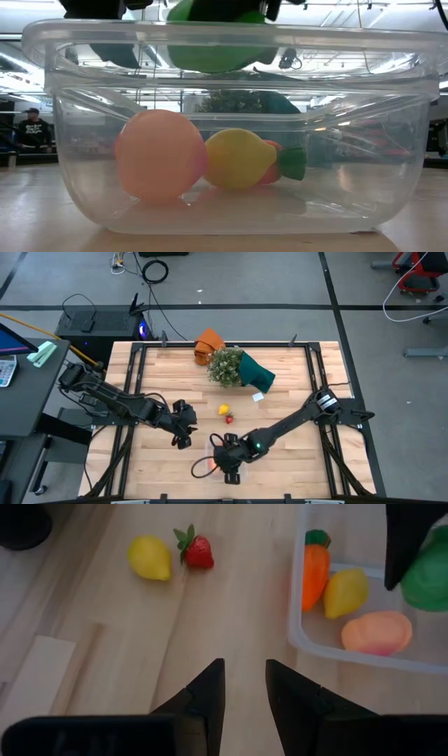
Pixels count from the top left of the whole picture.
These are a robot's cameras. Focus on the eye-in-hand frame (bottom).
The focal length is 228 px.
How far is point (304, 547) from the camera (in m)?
0.218
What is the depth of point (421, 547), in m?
0.154
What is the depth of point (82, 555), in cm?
26.7
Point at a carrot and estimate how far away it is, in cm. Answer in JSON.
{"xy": [316, 558], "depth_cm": 23.7}
